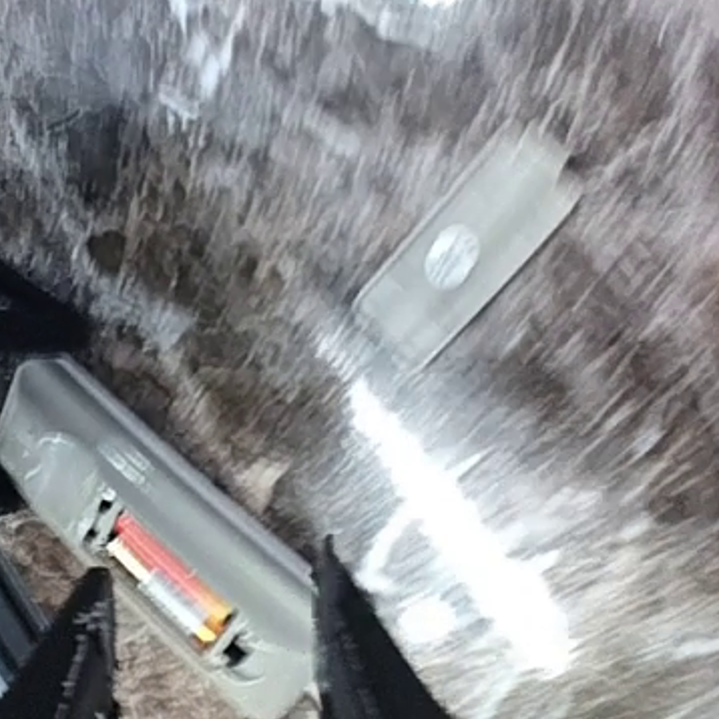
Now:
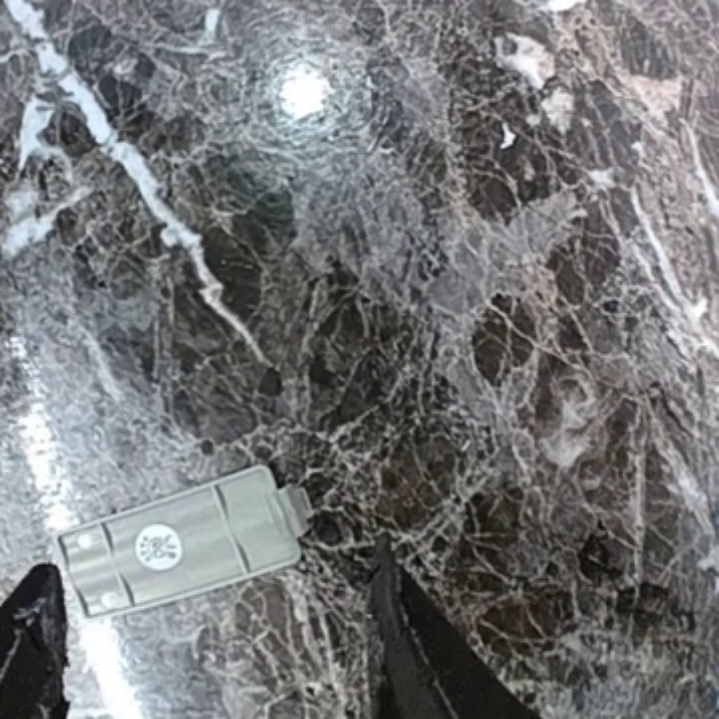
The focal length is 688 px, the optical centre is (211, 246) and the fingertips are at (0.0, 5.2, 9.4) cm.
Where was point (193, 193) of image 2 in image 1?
out of view
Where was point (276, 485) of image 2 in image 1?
[522, 146]
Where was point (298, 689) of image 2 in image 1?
[635, 346]
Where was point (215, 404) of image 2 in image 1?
[436, 109]
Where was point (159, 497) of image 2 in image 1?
[426, 215]
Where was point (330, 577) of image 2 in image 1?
[612, 211]
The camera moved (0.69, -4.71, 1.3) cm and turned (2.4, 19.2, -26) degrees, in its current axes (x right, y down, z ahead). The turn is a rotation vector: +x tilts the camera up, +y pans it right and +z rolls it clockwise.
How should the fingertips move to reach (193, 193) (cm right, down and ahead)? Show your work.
Same point in image 1: out of view, so can't triangulate
Estimated depth: about 16.6 cm
Right of the camera = (x - centre x) * depth / focal length = (193 - 211) * 16.6 / 688 = -0.4 cm
Down from the camera = (y - centre y) * depth / focal length = (193 - 246) * 16.6 / 688 = -1.3 cm
Offset = (right, down, depth) - fingertips = (-0.4, -1.3, 16.6) - (0.0, 5.2, 9.4) = (-0.4, -6.5, 7.2) cm
Between the fingers? no
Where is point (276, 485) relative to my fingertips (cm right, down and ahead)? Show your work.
Same point in image 1: (522, 146)
Lens distortion: noticeable, but triangulation still works here
Corrected for the turn = (522, 146) rotated by (-2.4, -19.2, 26) degrees = (284, 266)
Shift in y = 266 - 485 = -219 px
Pixels from centre = 266 - 246 = 20 px
Depth = (focal length * move down - pixels from centre * move ahead) / shift = (688 * (-4.71) - 20 * 1.3) / (-219) = (-3240.48 - 26) / (-219) = -3266.48 / (-219) = 14.9 cm
Right of the camera: about 1.5 cm
Down from the camera: about 5.4 cm
Offset = (right, down, depth) - fingertips = (1.5, 5.4, 14.9) - (0.0, 5.2, 9.4) = (1.5, 0.2, 5.5) cm
Between the fingers? no
